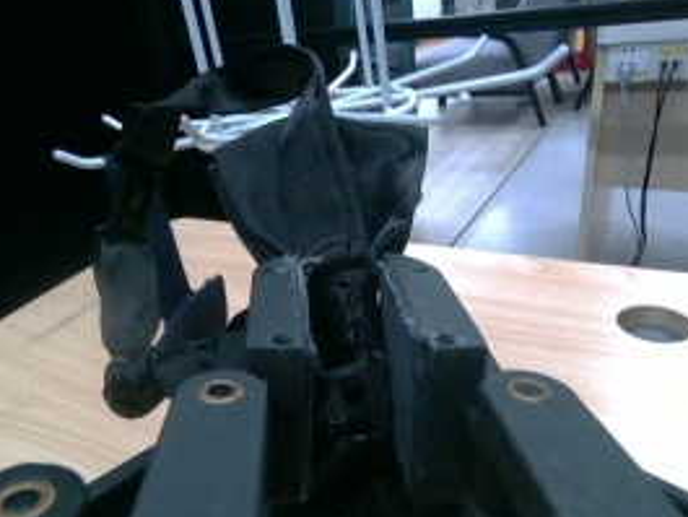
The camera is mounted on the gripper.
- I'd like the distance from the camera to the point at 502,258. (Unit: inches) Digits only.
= 21.3
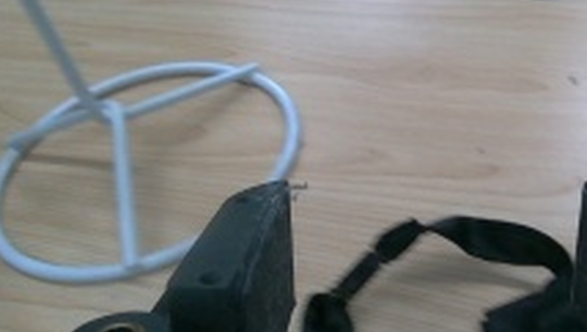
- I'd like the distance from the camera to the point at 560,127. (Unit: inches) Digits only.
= 9.2
